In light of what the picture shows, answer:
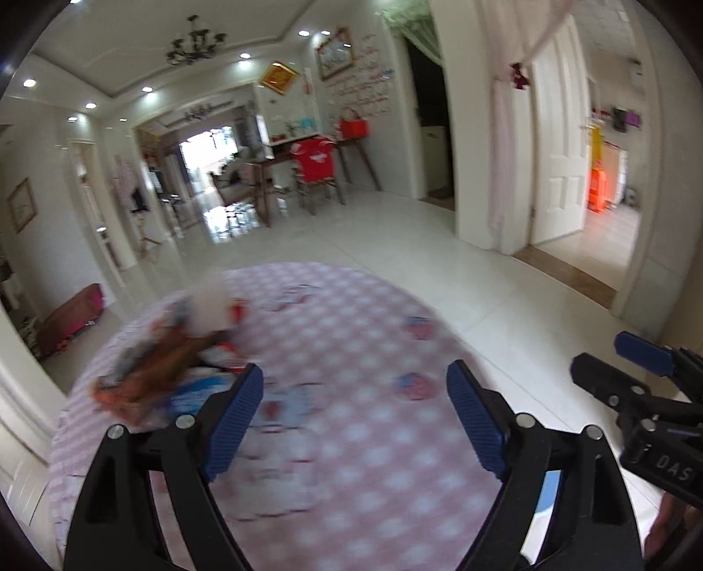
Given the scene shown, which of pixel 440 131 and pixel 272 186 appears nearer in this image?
pixel 440 131

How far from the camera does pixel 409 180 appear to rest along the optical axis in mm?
2611

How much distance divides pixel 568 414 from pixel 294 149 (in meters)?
2.850

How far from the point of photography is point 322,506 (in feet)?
0.438

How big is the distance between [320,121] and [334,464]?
4.424 meters

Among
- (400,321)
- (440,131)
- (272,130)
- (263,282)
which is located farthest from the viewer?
(272,130)

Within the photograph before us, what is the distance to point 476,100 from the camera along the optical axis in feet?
3.751

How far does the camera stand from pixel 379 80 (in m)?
2.146

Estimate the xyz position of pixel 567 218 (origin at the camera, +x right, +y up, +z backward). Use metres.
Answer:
(1.710, 0.605, -1.618)

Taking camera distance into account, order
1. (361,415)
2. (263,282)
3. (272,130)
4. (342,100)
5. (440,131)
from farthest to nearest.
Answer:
(272,130), (342,100), (440,131), (263,282), (361,415)

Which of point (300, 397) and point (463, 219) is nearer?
point (300, 397)

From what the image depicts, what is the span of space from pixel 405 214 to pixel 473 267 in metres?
1.038

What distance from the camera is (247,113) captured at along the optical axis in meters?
3.946

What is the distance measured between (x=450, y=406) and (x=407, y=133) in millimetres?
2705

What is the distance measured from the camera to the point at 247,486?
0.147 meters

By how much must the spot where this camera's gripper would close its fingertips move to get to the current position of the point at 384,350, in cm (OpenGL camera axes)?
(2.7, -1.5, -10.9)

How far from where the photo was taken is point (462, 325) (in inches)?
46.37

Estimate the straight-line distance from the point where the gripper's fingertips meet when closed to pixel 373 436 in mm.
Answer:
80

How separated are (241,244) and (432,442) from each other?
8.798 feet

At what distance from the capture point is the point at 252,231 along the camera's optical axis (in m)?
2.757

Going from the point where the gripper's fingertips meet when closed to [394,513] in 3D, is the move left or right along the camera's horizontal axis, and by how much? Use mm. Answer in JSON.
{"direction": "right", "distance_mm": 25}

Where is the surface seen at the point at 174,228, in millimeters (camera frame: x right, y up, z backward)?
(-3032, 1112, -3737)

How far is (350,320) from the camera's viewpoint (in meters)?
0.280

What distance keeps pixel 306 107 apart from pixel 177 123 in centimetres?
253.6

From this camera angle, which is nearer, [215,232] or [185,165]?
[215,232]

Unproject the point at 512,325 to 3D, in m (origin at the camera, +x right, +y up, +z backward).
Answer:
(0.740, -0.145, -1.108)

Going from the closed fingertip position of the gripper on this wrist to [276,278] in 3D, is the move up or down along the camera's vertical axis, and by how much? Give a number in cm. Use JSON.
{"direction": "up", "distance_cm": 5.7}
